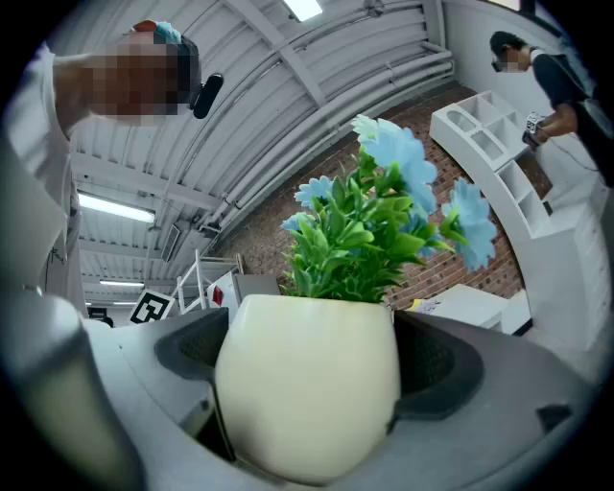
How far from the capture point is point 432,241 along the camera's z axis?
8.5 centimetres

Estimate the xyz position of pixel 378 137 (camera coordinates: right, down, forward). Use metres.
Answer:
(0.048, -0.071, 0.079)

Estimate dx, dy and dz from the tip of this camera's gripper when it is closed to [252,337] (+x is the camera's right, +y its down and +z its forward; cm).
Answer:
(-1.8, -1.0, -4.9)

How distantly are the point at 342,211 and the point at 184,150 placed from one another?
2.436m

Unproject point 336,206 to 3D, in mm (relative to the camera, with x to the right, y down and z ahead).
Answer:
(18, -23, 89)

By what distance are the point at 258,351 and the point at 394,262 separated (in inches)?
3.56

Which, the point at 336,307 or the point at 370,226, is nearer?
the point at 336,307

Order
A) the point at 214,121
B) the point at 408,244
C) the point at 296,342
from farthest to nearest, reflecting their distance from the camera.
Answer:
1. the point at 214,121
2. the point at 408,244
3. the point at 296,342

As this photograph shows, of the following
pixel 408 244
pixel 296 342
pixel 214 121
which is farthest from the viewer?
pixel 214 121

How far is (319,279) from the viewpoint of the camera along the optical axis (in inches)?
3.32

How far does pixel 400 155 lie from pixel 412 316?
0.101 metres

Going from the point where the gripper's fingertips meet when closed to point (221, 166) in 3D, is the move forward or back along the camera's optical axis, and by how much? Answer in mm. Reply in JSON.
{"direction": "forward", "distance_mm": 1741}

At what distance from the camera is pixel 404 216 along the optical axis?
3.11 inches

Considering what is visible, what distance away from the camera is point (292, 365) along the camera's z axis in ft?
0.156

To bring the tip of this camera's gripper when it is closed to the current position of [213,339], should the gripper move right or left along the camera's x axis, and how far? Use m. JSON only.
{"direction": "left", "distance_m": 0.047}

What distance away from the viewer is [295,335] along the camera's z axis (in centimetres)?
5.5

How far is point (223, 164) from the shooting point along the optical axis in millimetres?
1836

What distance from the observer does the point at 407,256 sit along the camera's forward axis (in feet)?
0.265

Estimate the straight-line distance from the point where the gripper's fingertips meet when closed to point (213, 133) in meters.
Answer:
2.152

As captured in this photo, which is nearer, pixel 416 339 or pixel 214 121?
pixel 416 339

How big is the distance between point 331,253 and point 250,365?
7.0 centimetres

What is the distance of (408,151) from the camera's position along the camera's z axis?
0.246ft

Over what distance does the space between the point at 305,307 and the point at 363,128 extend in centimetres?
12.4

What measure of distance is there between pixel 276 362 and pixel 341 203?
0.300 feet

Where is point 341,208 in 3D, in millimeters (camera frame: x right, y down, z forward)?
(21, -22, 89)

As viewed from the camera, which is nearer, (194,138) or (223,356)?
(223,356)

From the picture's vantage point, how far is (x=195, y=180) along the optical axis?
1.866 metres
